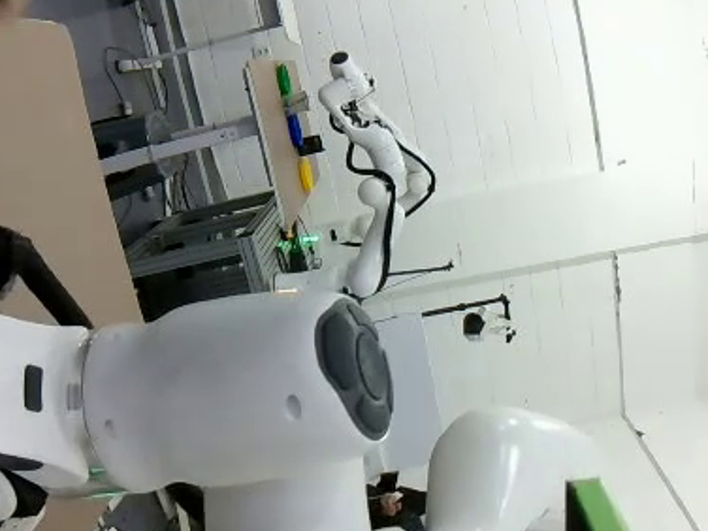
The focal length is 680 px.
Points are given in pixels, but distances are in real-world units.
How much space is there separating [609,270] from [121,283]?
3538mm

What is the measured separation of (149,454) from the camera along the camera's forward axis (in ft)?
0.966

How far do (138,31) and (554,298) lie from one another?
2.874 meters

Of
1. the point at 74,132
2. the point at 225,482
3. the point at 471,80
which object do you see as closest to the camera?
the point at 225,482

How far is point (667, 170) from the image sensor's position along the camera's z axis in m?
3.706

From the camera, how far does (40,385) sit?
0.943 ft

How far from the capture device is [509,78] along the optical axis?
3619 mm

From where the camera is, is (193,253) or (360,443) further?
(193,253)

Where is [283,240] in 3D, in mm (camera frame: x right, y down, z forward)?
(-281, -103, 2725)

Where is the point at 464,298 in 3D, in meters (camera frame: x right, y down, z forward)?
(0.664, 0.194, 4.090)

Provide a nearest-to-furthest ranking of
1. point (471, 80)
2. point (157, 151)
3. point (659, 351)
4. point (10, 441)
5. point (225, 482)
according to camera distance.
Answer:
point (10, 441)
point (225, 482)
point (157, 151)
point (471, 80)
point (659, 351)

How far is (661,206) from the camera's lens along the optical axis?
12.394 feet

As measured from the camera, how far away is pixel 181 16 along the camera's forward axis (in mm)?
3551

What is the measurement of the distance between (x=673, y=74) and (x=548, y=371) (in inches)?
78.32

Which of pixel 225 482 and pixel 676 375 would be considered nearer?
pixel 225 482

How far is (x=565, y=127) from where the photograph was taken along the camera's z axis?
145.01 inches

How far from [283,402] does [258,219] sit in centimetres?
242.2

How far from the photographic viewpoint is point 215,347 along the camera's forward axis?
291 millimetres

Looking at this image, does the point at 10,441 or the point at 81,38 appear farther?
the point at 81,38

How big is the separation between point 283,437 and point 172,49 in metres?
3.645

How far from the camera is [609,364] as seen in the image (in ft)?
13.596

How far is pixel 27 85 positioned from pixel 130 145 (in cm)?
188.6

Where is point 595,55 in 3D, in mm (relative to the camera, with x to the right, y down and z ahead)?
(1328, -1184, 3525)
